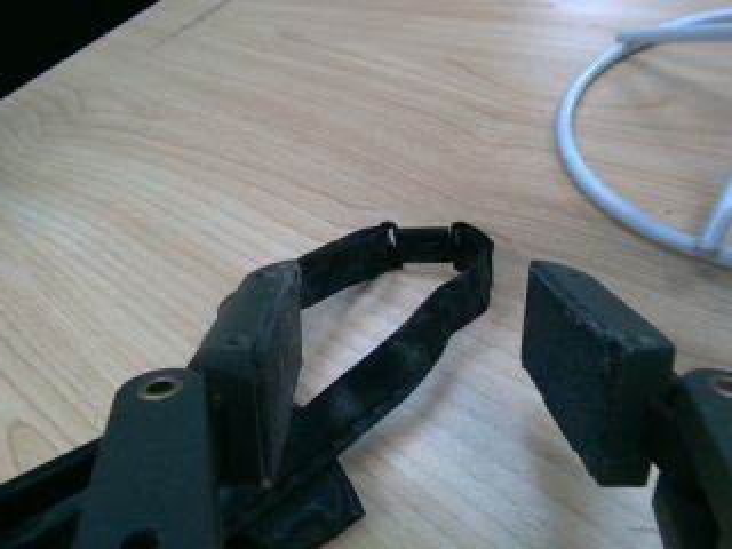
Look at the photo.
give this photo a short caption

gripper over a black strap

which is nearer, point 714,145 or point 227,197
Tell me briefly.

point 714,145

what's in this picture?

a gripper's two dark jaws reach over a light wood-grain surface, with a black fabric strap between them and part of a white wire object at the upper right.

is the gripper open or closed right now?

it's open, with a clear gap between the jaws.

Point 115,69 or point 410,223, farther from camera? Answer in a sentence.

Point 115,69 is farther.

Of the two, point 355,179 and the strap near 394,353, which one is farther back? Tell me briefly.

Point 355,179, by depth.

